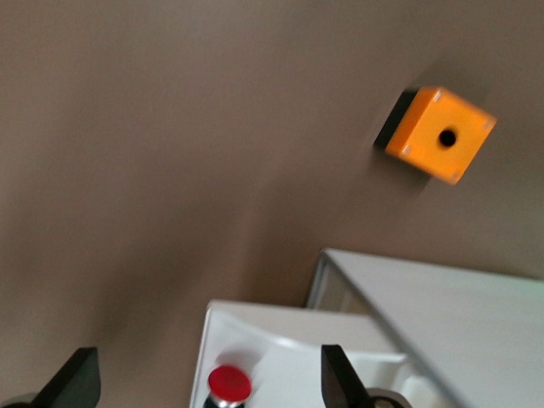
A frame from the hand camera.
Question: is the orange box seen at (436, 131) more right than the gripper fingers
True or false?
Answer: true

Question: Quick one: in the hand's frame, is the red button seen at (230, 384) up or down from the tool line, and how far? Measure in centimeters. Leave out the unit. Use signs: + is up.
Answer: -9.9

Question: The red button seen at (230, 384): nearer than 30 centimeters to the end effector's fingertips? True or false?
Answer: true

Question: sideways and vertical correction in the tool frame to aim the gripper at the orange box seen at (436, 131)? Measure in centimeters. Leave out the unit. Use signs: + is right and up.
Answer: [21.5, 11.9]

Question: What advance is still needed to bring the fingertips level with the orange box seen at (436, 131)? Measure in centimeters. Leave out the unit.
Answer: 22.9

